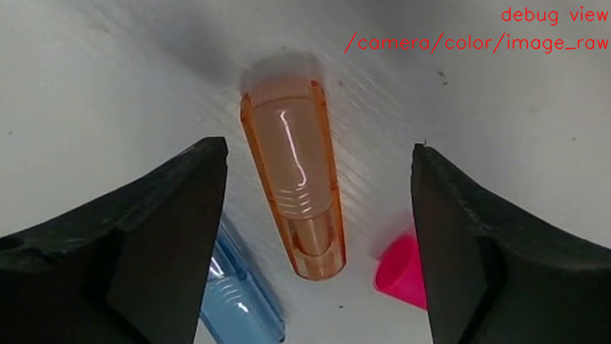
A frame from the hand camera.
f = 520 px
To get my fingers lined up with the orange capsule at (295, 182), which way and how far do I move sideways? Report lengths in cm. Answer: 0.7 cm to the left
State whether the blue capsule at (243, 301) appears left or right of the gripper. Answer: Left
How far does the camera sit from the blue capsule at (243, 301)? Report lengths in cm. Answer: ~19.7 cm
